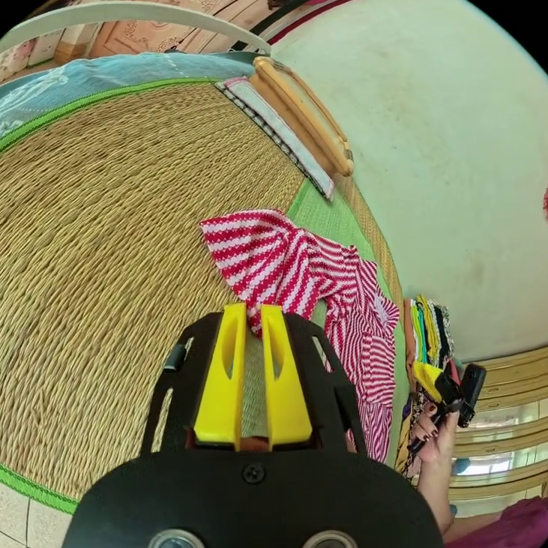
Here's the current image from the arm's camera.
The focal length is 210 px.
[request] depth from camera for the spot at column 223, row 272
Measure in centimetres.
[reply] 19.0
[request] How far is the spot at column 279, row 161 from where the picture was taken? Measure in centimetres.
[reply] 35.7
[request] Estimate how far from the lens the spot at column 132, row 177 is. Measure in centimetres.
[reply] 14.5
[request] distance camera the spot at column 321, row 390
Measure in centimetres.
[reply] 7.0
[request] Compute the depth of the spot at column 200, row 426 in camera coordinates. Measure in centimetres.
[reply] 5.3
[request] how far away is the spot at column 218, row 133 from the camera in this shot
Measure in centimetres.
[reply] 25.1
